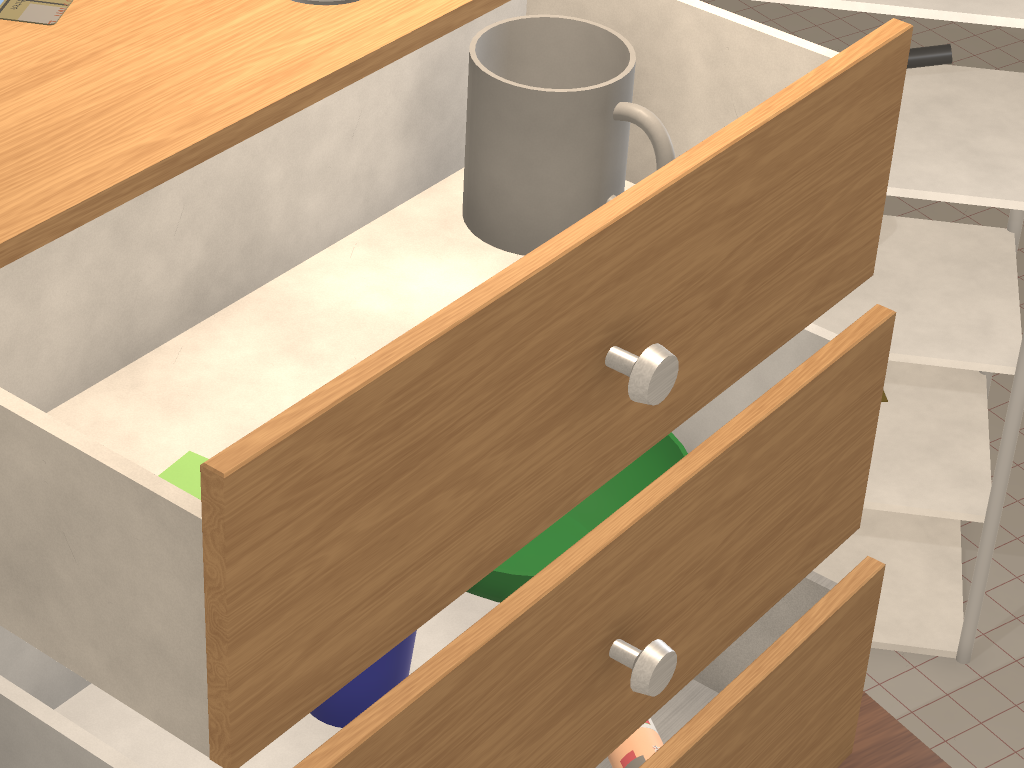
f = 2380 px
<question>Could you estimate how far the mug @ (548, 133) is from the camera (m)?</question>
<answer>1.22 meters</answer>
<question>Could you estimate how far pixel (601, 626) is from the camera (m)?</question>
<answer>1.12 meters</answer>
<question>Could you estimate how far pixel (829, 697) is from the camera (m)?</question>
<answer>1.36 meters</answer>
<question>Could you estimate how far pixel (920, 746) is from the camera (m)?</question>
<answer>1.46 meters</answer>
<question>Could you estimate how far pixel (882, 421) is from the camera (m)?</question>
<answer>2.84 meters</answer>
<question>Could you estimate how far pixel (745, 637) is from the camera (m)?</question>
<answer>1.44 meters</answer>
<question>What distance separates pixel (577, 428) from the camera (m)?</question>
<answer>1.06 meters</answer>
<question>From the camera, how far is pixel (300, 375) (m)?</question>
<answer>1.16 meters</answer>
